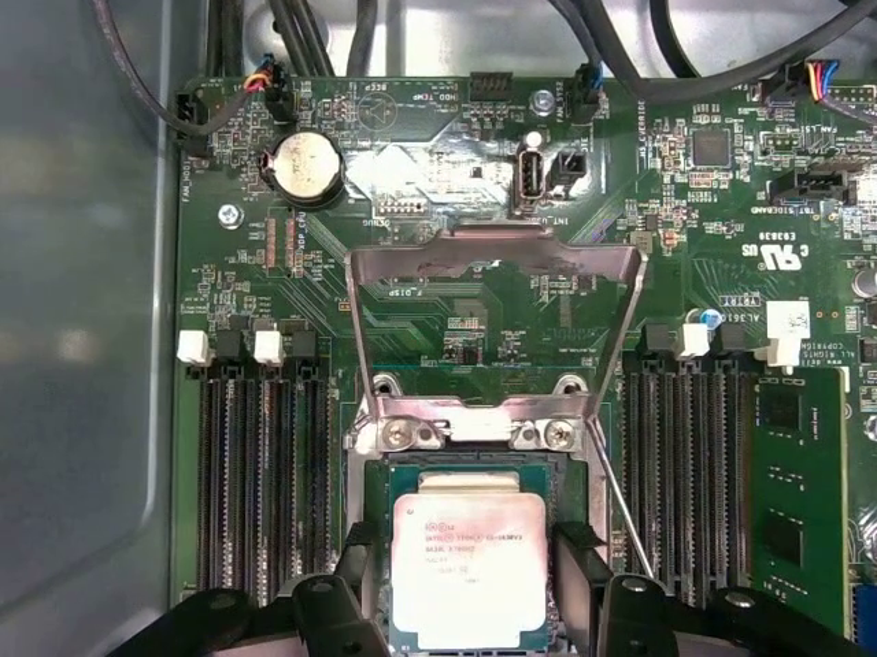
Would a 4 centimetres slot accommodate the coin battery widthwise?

yes

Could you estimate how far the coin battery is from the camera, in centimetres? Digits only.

15.9

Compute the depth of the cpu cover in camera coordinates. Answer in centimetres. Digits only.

15.8

